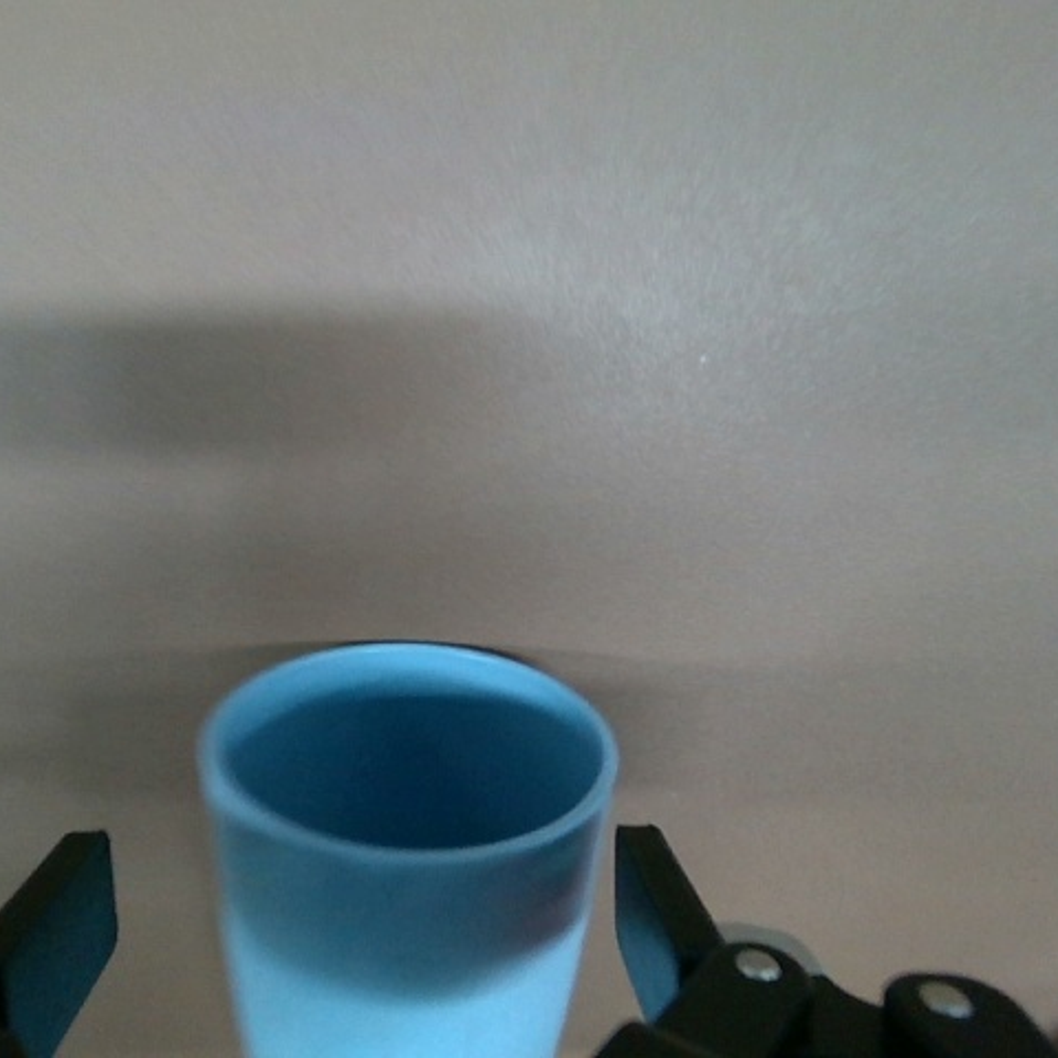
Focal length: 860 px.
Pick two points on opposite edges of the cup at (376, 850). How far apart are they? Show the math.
Real span ≈ 7.0 cm
Edge pixels: (217, 850), (598, 850)
Span in pixels = 598 - 217 = 381 px
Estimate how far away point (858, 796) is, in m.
0.193
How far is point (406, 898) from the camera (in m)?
0.138
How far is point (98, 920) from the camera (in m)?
0.142
